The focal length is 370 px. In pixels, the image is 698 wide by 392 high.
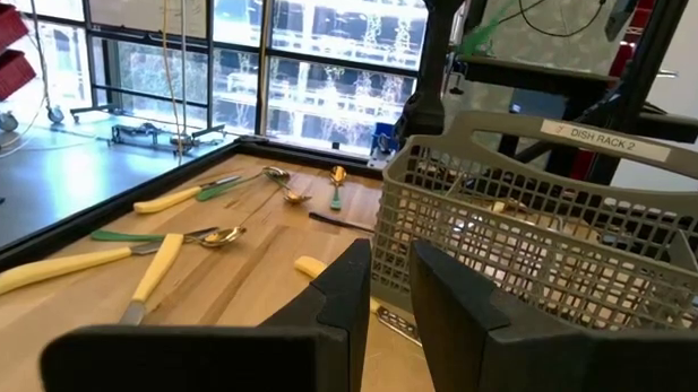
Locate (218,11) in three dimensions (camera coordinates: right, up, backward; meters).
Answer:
(-1.153, 1.632, -3.213)

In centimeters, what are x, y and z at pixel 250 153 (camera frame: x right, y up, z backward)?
(-21.5, 9.3, -79.7)

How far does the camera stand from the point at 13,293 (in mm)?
326

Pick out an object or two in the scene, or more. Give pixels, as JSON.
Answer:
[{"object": "caddy", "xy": [549, 238]}]

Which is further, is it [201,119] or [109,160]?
[201,119]

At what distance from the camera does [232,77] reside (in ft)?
11.195

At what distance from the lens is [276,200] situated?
601 mm

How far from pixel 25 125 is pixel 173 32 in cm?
153.5

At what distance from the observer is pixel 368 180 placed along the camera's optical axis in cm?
75.5

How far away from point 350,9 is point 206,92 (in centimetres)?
151.6

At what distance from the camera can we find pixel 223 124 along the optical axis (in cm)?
355.1

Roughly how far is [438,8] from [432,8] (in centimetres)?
1.2

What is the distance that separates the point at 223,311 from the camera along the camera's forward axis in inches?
13.66

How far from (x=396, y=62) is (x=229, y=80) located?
5.129ft

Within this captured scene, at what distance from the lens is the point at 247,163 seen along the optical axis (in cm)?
74.5

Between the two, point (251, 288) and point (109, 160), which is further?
point (109, 160)

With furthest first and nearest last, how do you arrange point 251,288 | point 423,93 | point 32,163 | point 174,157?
point 174,157 > point 32,163 > point 423,93 > point 251,288

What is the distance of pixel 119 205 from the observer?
1.521 feet
